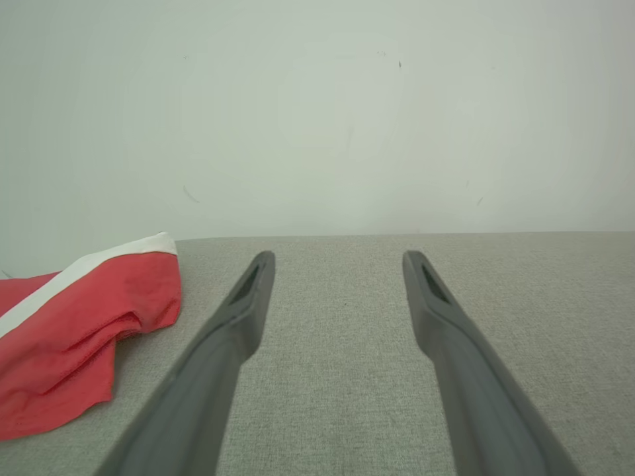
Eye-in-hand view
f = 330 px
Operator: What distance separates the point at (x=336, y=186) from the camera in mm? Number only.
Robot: 610
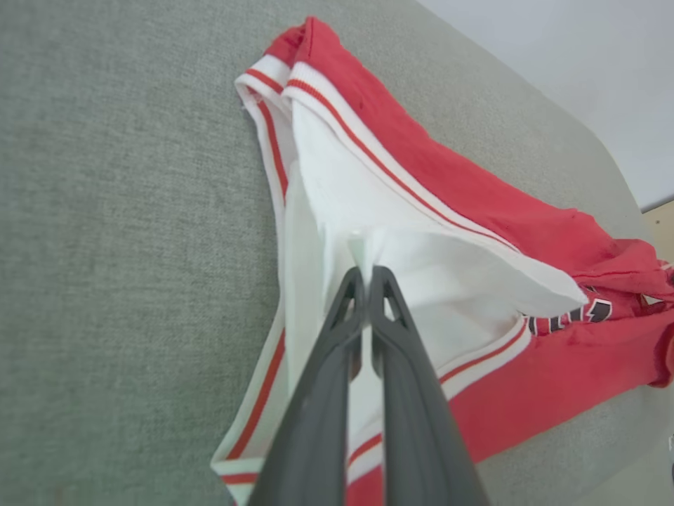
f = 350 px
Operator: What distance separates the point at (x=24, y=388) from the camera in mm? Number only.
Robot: 89
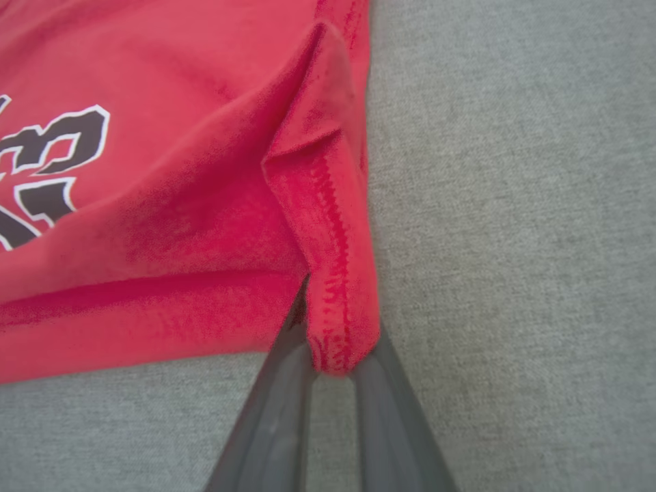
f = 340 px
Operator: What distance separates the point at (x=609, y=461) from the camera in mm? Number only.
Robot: 76
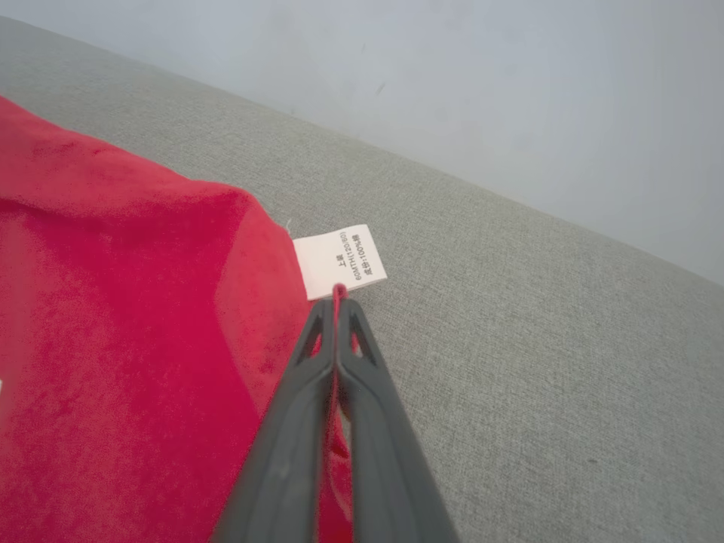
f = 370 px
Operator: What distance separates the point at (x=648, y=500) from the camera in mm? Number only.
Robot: 155
